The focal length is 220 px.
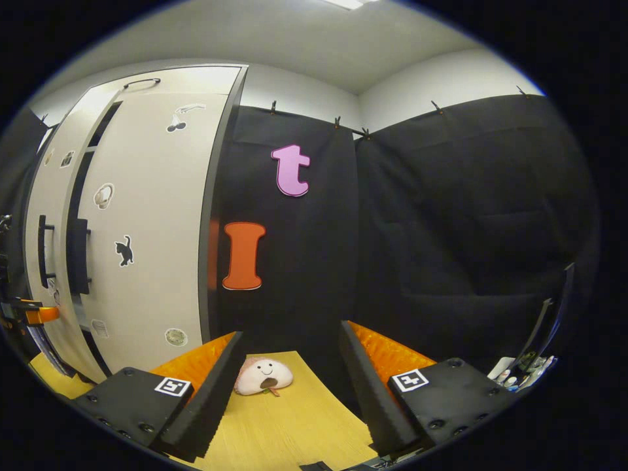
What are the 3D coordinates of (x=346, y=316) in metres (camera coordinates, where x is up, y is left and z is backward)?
(-0.464, -0.176, -0.977)

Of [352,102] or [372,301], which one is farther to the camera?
[352,102]

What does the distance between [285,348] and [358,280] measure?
0.522m

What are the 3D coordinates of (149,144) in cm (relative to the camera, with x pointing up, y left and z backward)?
(20.3, 30.1, -26.4)

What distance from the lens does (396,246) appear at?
0.880m

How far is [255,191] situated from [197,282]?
0.599 m

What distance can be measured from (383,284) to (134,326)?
93.2 centimetres

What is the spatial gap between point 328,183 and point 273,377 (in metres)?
0.967

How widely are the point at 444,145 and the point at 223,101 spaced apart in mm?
842

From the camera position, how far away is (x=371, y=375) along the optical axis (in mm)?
75

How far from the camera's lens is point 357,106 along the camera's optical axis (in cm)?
168.0

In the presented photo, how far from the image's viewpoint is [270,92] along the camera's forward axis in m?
1.252

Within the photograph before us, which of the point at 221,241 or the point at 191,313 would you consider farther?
the point at 221,241

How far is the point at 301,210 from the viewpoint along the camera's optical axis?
0.929m

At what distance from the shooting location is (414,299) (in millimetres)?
769

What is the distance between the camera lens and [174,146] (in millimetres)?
289

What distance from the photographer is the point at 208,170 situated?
324 mm

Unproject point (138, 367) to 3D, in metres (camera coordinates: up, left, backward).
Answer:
(-0.318, 0.353, -0.225)

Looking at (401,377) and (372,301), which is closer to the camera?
(401,377)

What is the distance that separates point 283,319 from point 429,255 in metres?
0.697

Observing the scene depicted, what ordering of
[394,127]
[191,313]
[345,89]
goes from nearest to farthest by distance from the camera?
[191,313] < [394,127] < [345,89]

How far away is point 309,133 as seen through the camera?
0.991 meters

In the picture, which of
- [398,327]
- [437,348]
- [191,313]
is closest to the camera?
[191,313]
